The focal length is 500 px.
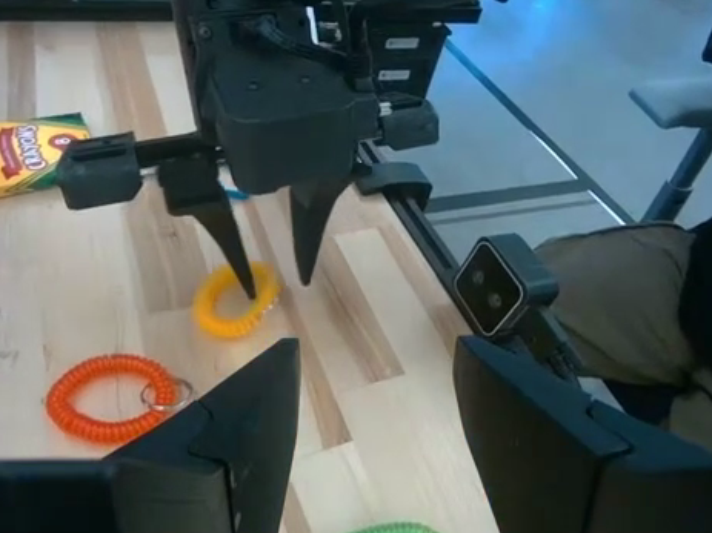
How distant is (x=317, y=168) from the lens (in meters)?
0.183

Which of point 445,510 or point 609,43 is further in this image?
point 609,43

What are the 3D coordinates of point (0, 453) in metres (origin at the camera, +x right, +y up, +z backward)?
(-0.154, -0.081, -0.207)

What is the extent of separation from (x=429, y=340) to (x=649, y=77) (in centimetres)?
331.0

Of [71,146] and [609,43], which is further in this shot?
[609,43]

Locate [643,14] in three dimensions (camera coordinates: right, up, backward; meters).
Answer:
(2.100, 1.843, -3.697)

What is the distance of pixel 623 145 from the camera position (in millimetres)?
2308

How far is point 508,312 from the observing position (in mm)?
274

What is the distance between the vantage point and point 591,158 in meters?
2.172

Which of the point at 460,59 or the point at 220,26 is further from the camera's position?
the point at 460,59

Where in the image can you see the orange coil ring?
(108,404)

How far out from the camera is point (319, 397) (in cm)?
25.6

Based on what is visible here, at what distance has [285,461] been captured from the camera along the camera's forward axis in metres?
0.087

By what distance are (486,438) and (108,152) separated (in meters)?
0.192

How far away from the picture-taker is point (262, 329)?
276 millimetres

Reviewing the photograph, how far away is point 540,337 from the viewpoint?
0.878ft

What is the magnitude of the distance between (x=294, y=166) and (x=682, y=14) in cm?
480.4

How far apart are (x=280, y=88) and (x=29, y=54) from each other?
1.221 ft
